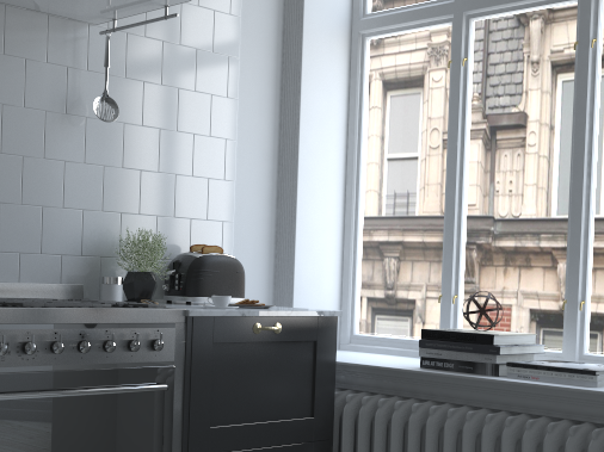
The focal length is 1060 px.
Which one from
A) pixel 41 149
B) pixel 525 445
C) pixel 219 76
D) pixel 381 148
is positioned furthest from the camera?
pixel 381 148

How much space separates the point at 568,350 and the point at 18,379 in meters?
2.00

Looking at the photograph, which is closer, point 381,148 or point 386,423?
point 386,423

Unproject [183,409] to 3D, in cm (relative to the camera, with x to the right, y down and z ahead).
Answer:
(-38, 59, 337)

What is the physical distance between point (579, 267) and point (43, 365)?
1.96 meters

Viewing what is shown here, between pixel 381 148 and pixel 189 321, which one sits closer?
pixel 189 321

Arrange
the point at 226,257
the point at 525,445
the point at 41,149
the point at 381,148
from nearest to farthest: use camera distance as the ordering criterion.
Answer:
the point at 525,445 → the point at 41,149 → the point at 226,257 → the point at 381,148

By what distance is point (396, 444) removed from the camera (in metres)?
3.69

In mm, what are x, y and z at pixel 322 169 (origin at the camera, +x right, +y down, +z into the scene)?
(90, -240, 4595)

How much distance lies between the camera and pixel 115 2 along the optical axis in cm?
356

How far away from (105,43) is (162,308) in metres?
1.02

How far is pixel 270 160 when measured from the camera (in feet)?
14.8

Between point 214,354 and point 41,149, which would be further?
point 41,149

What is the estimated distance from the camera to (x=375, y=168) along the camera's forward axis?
4.63 m

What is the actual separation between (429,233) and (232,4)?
1.23m

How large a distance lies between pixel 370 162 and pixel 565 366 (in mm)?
1509

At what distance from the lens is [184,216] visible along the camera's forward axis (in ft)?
13.7

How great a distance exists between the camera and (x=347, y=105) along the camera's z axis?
471cm

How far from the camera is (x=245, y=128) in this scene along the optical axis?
14.4ft

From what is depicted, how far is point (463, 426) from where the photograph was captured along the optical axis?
3.50 metres

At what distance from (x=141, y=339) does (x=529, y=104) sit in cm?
180

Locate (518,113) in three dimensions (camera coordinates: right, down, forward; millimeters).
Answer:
(835, -430, 4137)

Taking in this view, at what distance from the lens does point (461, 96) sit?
430cm
